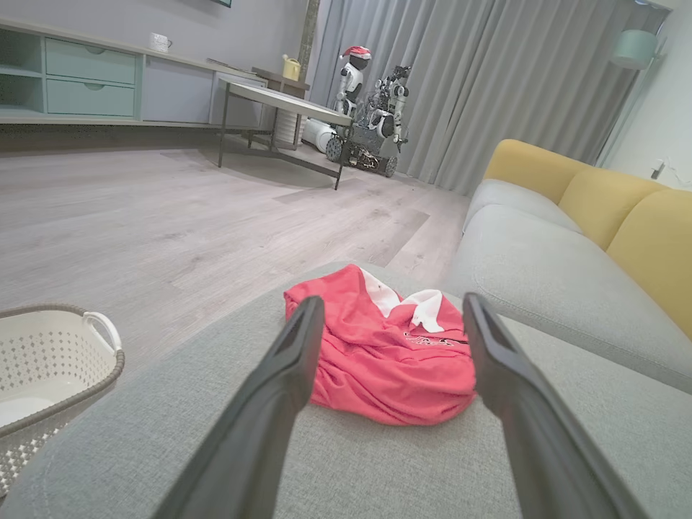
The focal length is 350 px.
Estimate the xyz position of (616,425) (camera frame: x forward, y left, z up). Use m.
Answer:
(0.314, -0.273, -0.169)

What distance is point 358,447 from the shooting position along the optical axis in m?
0.254

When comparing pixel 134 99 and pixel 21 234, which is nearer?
pixel 21 234

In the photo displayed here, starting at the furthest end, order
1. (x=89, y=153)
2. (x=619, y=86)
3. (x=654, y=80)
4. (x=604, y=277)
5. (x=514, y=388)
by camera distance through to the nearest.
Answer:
(x=619, y=86) → (x=654, y=80) → (x=89, y=153) → (x=604, y=277) → (x=514, y=388)

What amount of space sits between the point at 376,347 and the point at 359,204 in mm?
1966

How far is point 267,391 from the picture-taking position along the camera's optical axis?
0.246 ft

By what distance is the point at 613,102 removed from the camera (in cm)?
293.8

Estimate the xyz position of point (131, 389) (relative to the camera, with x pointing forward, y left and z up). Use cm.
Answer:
(28.8, 16.7, -10.2)

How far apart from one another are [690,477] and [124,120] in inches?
90.00

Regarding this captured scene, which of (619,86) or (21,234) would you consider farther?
(619,86)

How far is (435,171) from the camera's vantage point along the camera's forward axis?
3698 mm

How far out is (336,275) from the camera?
391 mm

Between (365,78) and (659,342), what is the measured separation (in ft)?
11.995

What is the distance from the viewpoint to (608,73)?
2896mm

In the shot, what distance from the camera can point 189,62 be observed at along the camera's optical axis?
78.86 inches

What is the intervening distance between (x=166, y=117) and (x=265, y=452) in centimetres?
234.7

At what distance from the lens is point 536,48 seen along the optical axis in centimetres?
306.2

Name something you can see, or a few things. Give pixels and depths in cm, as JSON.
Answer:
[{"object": "garment", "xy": [391, 352], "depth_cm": 30.6}]
